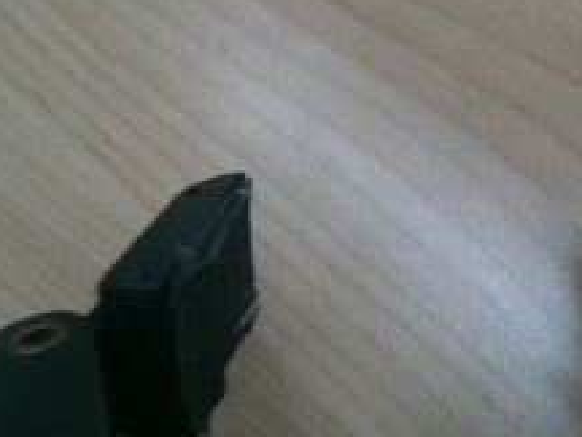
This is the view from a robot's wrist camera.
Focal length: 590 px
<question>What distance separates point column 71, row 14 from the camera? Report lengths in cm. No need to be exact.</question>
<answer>About 16 cm</answer>
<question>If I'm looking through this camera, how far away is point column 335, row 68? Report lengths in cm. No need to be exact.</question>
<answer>About 14 cm</answer>
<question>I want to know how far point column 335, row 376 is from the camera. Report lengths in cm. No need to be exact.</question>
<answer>About 11 cm</answer>
